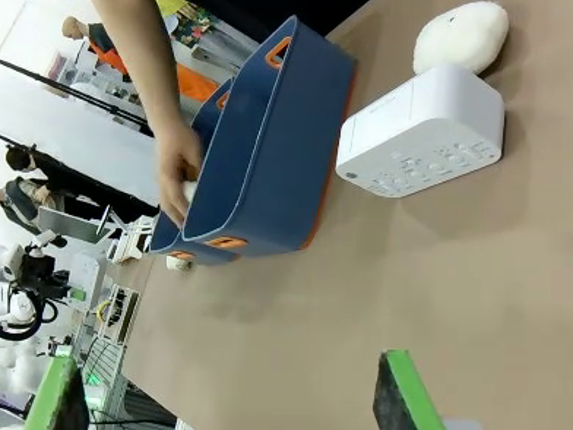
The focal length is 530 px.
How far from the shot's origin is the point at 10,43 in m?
4.294

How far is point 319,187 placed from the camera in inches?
22.64

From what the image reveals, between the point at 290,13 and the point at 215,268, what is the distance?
1.400ft

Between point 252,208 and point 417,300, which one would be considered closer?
point 417,300

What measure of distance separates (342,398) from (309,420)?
0.052 metres

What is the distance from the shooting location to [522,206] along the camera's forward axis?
0.325 meters

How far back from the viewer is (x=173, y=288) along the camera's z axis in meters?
1.032

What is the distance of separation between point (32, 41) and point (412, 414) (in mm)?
5198

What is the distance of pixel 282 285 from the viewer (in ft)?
1.951

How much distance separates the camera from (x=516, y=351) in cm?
28.8

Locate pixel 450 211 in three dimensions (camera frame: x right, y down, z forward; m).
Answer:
(0.125, -0.003, 0.389)

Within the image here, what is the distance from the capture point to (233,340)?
669mm

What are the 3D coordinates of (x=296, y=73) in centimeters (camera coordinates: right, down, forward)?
(1.1, -15.5, 57.0)

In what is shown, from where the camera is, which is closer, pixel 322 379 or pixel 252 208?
pixel 322 379

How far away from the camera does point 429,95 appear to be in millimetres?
336

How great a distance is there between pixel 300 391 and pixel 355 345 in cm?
8.7

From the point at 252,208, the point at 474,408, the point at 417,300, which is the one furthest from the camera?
the point at 252,208

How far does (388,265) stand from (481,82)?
6.68 inches

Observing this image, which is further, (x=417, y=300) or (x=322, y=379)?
(x=322, y=379)

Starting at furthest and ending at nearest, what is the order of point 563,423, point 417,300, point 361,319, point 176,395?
1. point 176,395
2. point 361,319
3. point 417,300
4. point 563,423

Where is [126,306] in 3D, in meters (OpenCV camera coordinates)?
(-0.653, 0.374, 2.075)

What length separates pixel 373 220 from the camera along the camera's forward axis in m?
0.481

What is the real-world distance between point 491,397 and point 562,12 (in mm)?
279
